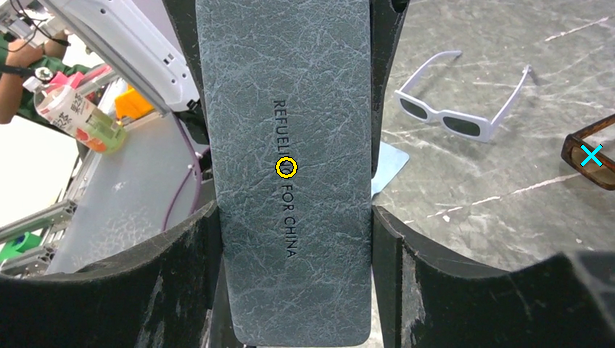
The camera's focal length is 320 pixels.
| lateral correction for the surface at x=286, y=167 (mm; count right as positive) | -5 |
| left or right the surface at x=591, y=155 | right |
